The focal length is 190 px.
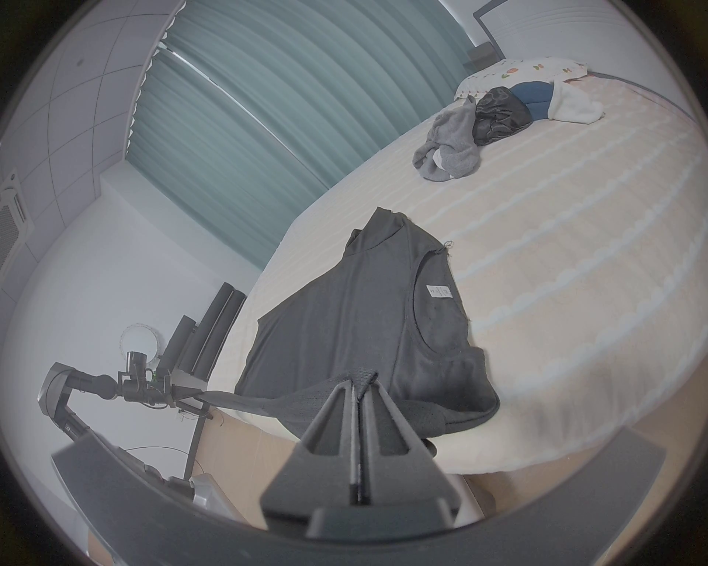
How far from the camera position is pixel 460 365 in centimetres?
16.1

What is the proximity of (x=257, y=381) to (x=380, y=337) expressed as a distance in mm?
357

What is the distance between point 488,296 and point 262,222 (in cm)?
240.5

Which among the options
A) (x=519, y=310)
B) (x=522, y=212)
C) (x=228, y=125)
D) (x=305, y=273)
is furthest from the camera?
(x=228, y=125)

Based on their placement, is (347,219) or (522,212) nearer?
(522,212)

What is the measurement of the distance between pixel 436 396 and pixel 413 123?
1779 millimetres

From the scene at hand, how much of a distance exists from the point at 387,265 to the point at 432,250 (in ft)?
0.306

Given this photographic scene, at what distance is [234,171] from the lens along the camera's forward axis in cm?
162.8

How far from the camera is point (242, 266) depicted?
2.490 meters

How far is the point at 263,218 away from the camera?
6.772ft

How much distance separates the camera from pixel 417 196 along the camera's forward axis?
0.427 meters

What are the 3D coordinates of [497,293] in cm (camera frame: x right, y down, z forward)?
(16.6, 1.2, 18.8)

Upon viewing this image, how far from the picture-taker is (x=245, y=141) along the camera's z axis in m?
1.405

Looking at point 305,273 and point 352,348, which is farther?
point 305,273

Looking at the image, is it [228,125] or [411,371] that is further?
[228,125]

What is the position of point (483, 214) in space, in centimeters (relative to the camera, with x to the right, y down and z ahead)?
(20.8, -11.0, 26.1)

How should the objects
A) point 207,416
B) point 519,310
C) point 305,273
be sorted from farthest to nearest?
point 207,416
point 305,273
point 519,310

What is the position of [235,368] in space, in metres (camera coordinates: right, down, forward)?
(-0.431, 0.313, 0.593)

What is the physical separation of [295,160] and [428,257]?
1798 mm

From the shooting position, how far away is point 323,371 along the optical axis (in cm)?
28.7

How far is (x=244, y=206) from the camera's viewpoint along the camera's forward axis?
1.949 metres

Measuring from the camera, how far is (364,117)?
122.2cm

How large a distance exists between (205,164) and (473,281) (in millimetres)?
2530
